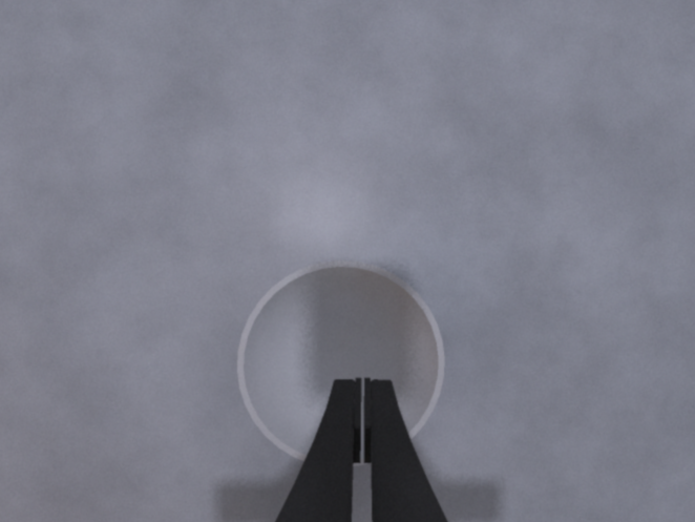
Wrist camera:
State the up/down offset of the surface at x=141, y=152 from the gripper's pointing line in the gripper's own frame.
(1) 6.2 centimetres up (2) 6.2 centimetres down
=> (1) 6.2 centimetres up
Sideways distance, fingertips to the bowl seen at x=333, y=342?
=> 1.6 centimetres to the left
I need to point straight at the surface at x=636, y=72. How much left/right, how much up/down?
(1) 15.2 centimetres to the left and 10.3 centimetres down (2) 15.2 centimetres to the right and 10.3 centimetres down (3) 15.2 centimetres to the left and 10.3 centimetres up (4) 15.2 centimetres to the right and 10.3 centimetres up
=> (4) 15.2 centimetres to the right and 10.3 centimetres up
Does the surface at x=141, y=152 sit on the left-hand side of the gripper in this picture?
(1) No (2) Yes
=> (2) Yes
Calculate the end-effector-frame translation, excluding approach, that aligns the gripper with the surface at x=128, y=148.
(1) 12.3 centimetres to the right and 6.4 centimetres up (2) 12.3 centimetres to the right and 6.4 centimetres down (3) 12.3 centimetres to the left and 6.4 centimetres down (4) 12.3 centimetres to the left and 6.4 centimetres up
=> (4) 12.3 centimetres to the left and 6.4 centimetres up
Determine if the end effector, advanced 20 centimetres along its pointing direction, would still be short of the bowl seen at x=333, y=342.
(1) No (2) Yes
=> (1) No
